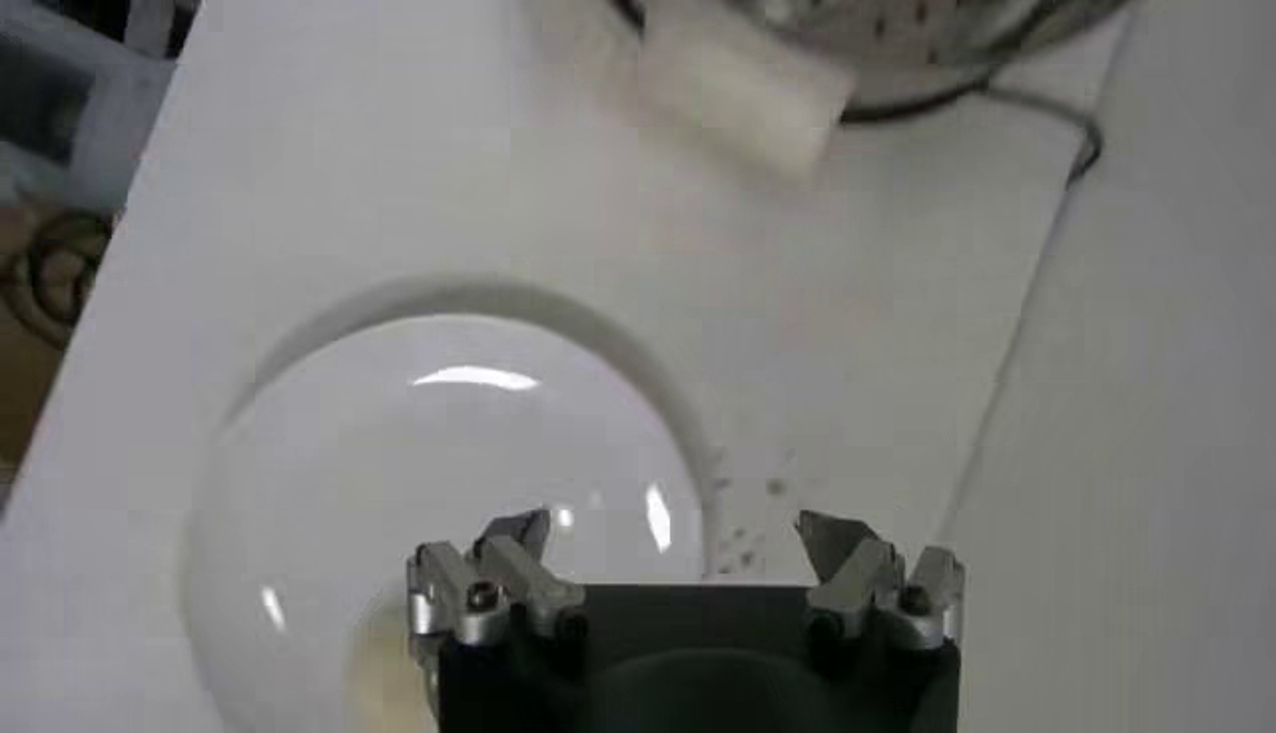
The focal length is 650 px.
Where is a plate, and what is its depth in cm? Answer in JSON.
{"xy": [449, 421], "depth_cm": 41.7}
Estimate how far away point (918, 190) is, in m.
0.488
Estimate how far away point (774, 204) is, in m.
0.464
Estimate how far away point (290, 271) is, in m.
0.398
